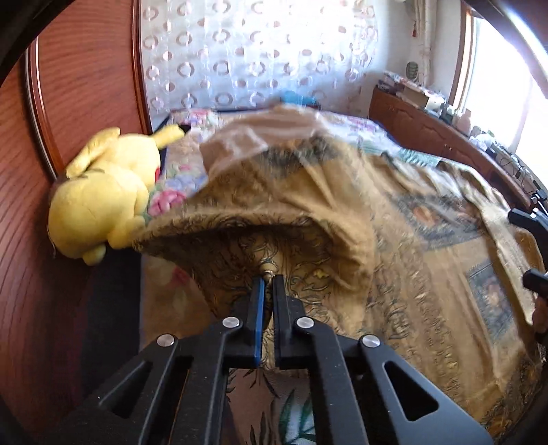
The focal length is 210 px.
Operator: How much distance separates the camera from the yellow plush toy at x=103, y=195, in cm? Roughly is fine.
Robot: 30 cm
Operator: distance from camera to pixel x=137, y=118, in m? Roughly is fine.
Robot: 0.77 m
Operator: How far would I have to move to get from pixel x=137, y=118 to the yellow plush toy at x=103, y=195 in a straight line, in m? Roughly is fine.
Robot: 0.75 m
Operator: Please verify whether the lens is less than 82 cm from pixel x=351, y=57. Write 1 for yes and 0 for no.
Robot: 0
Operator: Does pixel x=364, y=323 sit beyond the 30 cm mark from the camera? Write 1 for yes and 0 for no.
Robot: 0
